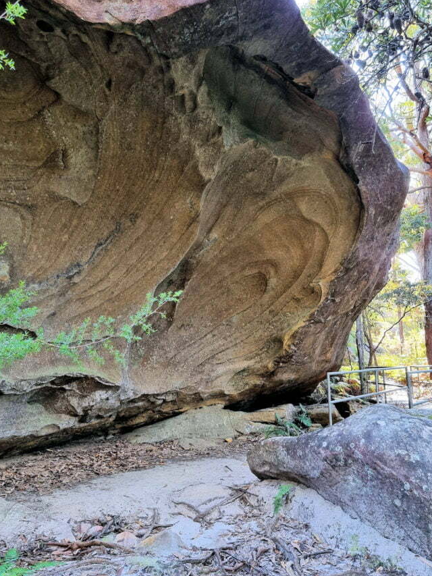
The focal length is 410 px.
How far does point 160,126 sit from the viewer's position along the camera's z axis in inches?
173

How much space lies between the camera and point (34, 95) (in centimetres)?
425

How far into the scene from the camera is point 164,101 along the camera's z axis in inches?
166

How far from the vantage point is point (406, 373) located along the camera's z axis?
5.76 metres

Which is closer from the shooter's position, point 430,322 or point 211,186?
point 211,186

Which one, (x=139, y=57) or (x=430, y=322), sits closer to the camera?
(x=139, y=57)

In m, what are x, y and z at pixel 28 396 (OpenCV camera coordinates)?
(-2.21, 1.27, 4.86)

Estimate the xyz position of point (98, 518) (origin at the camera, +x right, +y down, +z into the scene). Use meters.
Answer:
(-0.96, 1.90, 3.36)

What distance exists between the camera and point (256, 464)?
3.41 meters

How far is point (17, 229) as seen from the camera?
4751 mm

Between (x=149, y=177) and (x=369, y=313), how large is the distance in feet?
30.1

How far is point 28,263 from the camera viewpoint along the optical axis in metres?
4.80

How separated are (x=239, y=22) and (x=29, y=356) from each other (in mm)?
4005

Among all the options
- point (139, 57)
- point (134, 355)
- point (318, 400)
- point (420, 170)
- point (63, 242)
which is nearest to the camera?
point (139, 57)

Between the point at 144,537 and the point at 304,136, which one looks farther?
the point at 304,136

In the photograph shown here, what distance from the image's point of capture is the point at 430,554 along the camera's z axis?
2106mm

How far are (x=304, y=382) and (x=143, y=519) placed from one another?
4814 millimetres

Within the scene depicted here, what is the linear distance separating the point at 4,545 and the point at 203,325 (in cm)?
379

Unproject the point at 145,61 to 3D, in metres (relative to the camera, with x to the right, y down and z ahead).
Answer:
(-0.64, -2.04, 3.79)

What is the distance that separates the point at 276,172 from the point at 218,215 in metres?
0.90

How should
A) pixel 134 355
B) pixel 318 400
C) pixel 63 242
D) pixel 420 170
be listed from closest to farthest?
pixel 63 242, pixel 134 355, pixel 318 400, pixel 420 170

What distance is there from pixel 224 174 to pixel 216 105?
826 mm

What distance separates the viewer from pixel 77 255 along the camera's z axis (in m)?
5.01
